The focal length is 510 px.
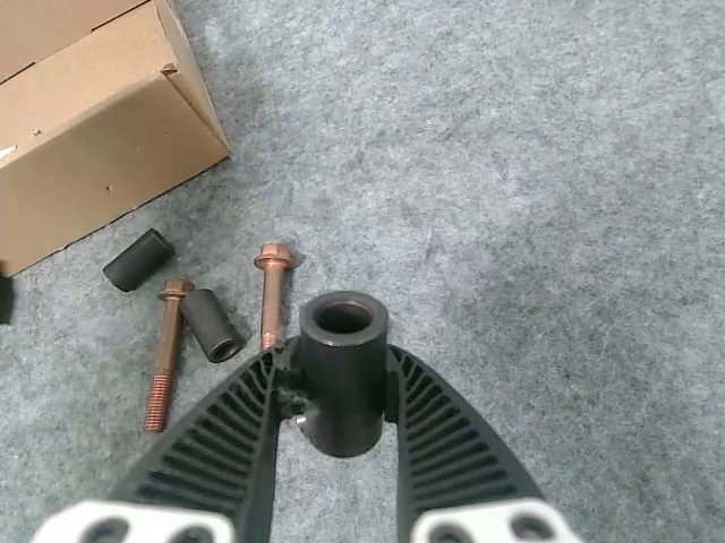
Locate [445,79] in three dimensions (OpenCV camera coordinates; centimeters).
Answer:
(4.9, -10.2, 28.5)

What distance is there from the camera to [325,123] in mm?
296

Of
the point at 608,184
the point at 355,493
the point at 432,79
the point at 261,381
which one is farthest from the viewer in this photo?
the point at 432,79

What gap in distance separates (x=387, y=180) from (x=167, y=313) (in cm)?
13.0

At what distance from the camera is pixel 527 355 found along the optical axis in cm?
21.5

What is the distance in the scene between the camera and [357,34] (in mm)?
318

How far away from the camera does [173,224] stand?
0.962 feet

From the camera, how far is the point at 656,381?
199 millimetres

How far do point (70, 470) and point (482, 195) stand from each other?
0.238m

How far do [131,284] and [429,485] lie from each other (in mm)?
231

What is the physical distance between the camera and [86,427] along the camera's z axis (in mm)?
254

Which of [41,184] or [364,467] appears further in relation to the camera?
[41,184]

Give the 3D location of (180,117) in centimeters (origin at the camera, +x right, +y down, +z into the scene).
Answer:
(-9.0, -7.6, 26.5)

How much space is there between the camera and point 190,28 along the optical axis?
36.7 cm

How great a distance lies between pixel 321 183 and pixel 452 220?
75 mm

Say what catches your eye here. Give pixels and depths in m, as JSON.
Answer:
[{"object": "box", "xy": [92, 126], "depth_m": 0.247}, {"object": "upright black sleeve", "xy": [342, 341], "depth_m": 0.107}]

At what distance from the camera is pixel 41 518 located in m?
0.241

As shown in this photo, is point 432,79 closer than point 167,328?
No
